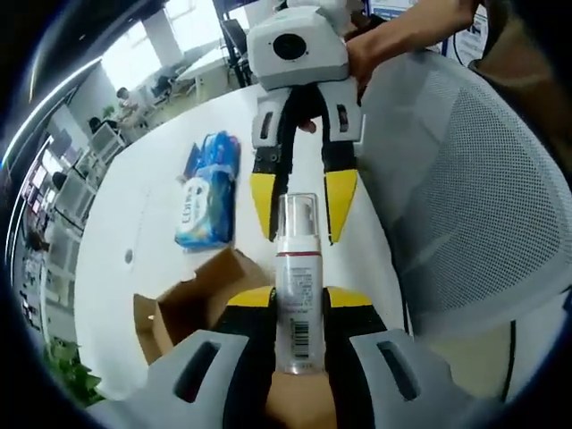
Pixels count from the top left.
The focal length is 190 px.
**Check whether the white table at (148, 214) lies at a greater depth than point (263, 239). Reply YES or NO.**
YES

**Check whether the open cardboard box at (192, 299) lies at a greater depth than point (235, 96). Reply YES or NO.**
NO

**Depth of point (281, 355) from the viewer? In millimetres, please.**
About 89mm from the camera.

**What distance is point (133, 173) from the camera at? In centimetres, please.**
About 54.3cm from the camera.

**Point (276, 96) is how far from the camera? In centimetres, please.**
Roughly 13.8cm.

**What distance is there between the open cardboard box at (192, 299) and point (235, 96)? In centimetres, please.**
74.1cm or so.

